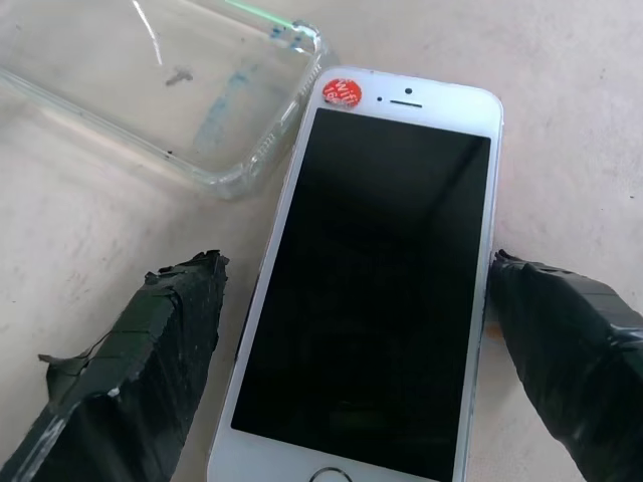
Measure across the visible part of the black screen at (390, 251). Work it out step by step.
Real size ≈ 8.6 cm
Opposite edges: (340, 455), (422, 127)
Size in the image = sqrt((422 - 340)^2 + (455 - 127)^2) = 338 px
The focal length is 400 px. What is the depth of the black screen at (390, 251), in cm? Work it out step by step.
Distance from the camera = focal length * real size / size in the image = 400 * 8.6 / 338 = 10.2 cm
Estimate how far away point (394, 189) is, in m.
0.10
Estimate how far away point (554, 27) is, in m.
0.13
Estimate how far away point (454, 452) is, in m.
0.08
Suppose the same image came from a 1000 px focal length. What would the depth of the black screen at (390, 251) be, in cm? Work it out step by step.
Distance from the camera = focal length * real size / size in the image = 1000 * 8.6 / 338 = 25.4 cm
